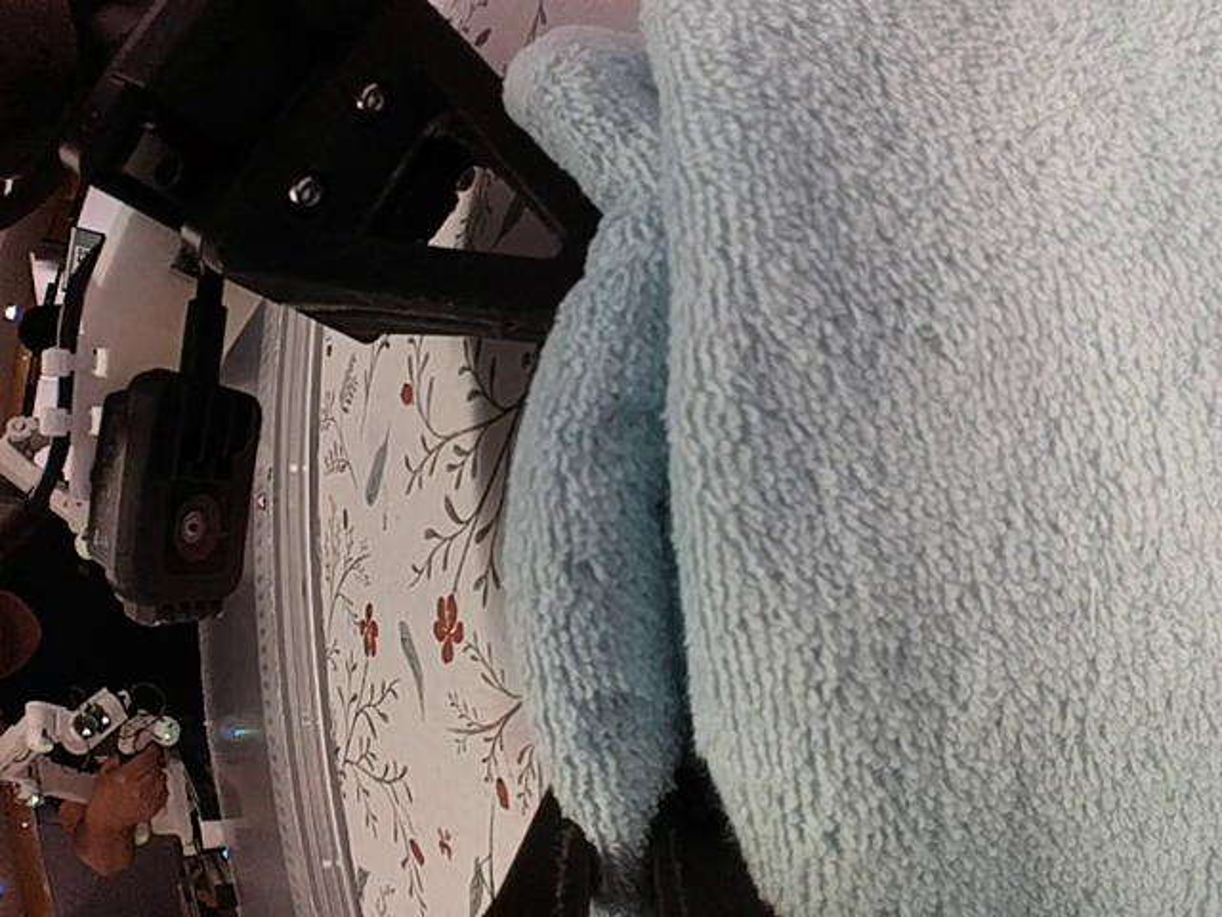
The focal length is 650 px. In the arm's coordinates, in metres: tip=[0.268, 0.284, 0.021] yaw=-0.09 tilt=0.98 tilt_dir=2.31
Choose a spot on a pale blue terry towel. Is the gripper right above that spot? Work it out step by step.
Pale blue terry towel: at (944, 211)
Going straight down, the gripper lands at: (693, 763)
Gap right in the image ≈ 0.053 m
Gap up in the image ≈ 0.077 m
Image right, in the arm's axes = (cos(yaw), sin(yaw)) = (cos(-0.09), sin(-0.09)) = (0.996, -0.090)
Image up, in the arm's axes = (-sin(yaw), cos(yaw)) = (0.090, 0.996)
Move = gap right * image right + gap up * image up = 0.053 * (0.996, -0.090) + 0.077 * (0.090, 0.996) = (0.060, 0.072) m
Target = tip + move = (0.268, 0.284) + (0.060, 0.072) = (0.328, 0.356) m
Distance to move = sqrt(0.060^2 + 0.072^2) = 0.094 m
Lined up (within 0.02 m)? 0.094 >= 0.02, so no
